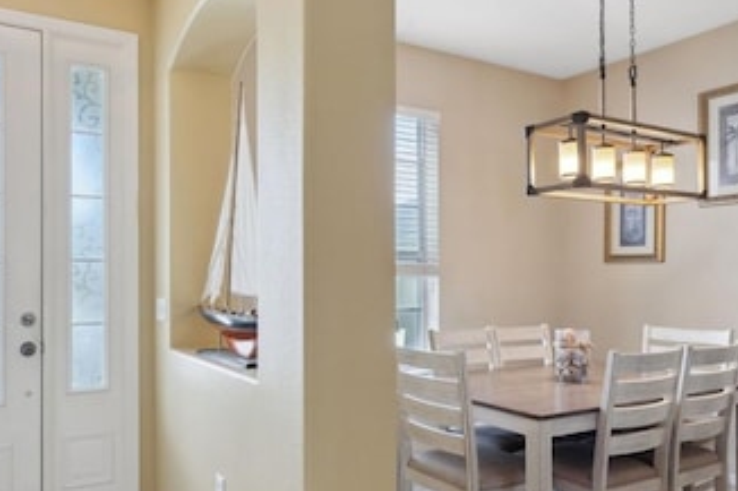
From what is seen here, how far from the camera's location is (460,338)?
3459 millimetres

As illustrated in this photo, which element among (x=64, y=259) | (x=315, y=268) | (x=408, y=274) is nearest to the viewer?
(x=315, y=268)

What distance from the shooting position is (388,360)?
1.88m

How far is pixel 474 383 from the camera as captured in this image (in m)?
2.94

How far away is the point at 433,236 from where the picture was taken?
174 inches

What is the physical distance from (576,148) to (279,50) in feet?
4.91

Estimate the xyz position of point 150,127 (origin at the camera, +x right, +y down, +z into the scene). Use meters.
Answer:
(-1.14, -0.61, 3.09)

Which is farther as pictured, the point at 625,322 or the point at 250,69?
the point at 625,322

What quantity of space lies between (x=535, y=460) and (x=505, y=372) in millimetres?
1074

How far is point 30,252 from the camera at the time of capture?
107 inches

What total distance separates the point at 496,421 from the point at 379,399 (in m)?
0.81

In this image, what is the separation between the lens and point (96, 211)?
115 inches

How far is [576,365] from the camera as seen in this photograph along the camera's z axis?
120 inches

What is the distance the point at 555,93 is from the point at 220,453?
13.4 feet

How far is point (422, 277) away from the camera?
4.34 meters

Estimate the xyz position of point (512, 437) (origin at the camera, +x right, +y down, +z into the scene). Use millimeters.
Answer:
(664, 927, 3038)

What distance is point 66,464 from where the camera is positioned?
9.13 ft

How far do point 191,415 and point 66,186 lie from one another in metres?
1.27

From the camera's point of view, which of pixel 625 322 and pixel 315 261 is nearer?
pixel 315 261

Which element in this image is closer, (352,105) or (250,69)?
(352,105)

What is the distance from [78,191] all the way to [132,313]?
0.66m

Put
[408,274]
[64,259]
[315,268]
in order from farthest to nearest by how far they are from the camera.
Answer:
[408,274] → [64,259] → [315,268]

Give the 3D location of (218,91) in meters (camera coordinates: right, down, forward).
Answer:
(-0.77, -0.77, 3.07)
